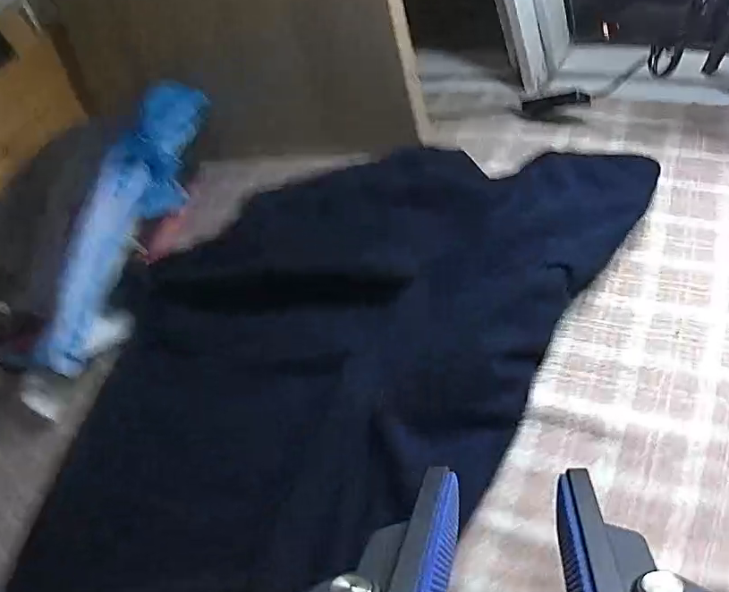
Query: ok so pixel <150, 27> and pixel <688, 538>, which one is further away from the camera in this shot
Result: Between pixel <150, 27> and pixel <688, 538>, the greater distance from the camera belongs to pixel <150, 27>.
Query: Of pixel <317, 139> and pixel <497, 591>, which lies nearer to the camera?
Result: In this photo, of pixel <317, 139> and pixel <497, 591>, the one closer to the camera is pixel <497, 591>.
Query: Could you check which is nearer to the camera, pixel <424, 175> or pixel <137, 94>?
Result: Between pixel <424, 175> and pixel <137, 94>, the one that comes first in depth is pixel <424, 175>.
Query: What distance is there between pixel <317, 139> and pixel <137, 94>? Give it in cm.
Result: Taking depth into account, pixel <317, 139> and pixel <137, 94> are 28.5 cm apart.
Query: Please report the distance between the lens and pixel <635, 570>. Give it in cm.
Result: Pixel <635, 570> is at a depth of 7.2 cm.
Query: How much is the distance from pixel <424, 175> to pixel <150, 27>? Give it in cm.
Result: Straight-line distance, pixel <424, 175> to pixel <150, 27>: 38.5 cm.
